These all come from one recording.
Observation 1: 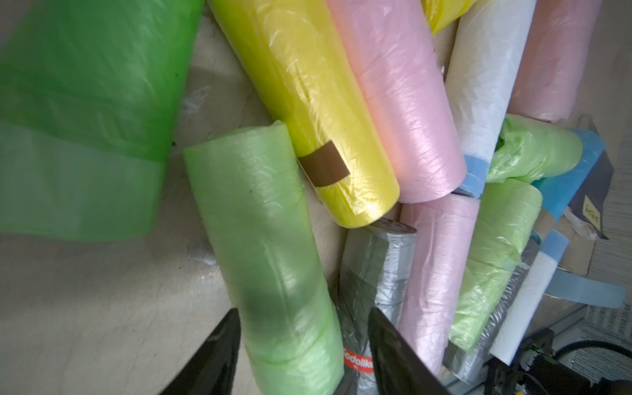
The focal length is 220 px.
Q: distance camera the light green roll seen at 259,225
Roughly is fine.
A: The distance between the lens and the light green roll seen at 259,225 is 9 cm.
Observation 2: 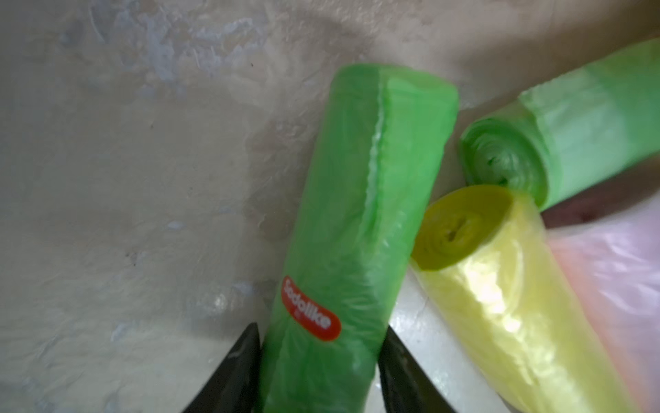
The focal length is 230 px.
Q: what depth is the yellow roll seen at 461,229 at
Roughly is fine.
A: From where the picture was taken, the yellow roll seen at 461,229 is about 8 cm away.
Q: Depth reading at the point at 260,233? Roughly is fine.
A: The photo places the point at 260,233 at a depth of 10 cm.
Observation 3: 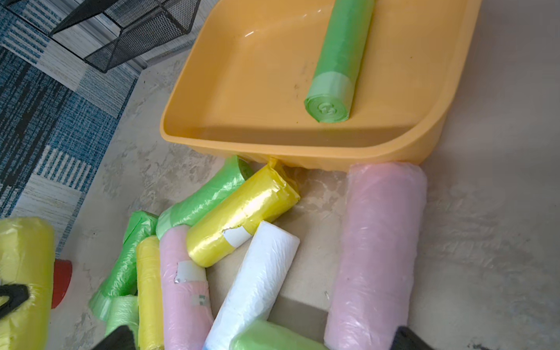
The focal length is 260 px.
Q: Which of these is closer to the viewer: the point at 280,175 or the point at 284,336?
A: Between the point at 280,175 and the point at 284,336, the one that comes first in depth is the point at 284,336.
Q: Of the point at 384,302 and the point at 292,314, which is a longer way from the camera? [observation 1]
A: In terms of distance to the camera, between the point at 384,302 and the point at 292,314 the larger belongs to the point at 384,302.
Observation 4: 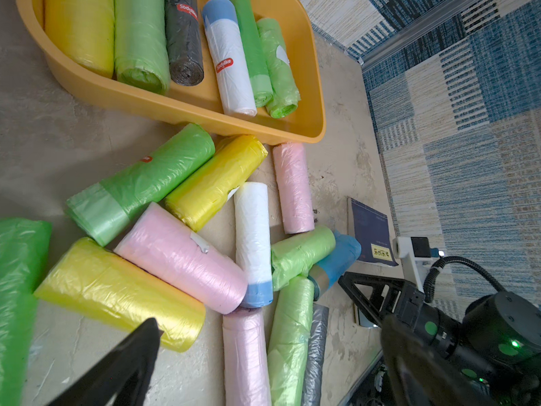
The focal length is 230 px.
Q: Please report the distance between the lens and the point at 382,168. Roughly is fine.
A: The distance between the camera and the point at 382,168 comes out to 72 cm.
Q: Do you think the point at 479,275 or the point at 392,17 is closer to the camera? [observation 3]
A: Weighing the point at 479,275 against the point at 392,17 for camera distance, the nearer is the point at 479,275.
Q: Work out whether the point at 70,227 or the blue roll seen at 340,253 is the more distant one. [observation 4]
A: Of the point at 70,227 and the blue roll seen at 340,253, the one sitting further away is the blue roll seen at 340,253.
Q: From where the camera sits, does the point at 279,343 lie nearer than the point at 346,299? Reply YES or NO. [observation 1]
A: YES
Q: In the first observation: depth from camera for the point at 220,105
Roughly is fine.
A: The depth of the point at 220,105 is 11 cm.
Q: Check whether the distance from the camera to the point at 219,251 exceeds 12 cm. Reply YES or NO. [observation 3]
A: YES
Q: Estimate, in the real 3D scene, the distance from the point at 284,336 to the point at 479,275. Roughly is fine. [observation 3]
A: The estimated distance from the point at 479,275 to the point at 284,336 is 15 cm.
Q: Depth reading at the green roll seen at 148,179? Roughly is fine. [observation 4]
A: Measured from the camera, the green roll seen at 148,179 is 21 cm away.
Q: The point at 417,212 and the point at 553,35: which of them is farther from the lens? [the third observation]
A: Looking at the point at 417,212 and the point at 553,35, the one further back is the point at 553,35.
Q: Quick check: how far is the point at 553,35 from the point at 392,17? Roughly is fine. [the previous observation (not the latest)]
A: Measured point to point, the point at 553,35 and the point at 392,17 are 14 cm apart.
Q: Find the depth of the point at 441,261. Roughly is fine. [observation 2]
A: The point at 441,261 sits 8 cm from the camera.
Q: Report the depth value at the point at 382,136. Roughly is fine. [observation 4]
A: The distance between the lens and the point at 382,136 is 71 cm.
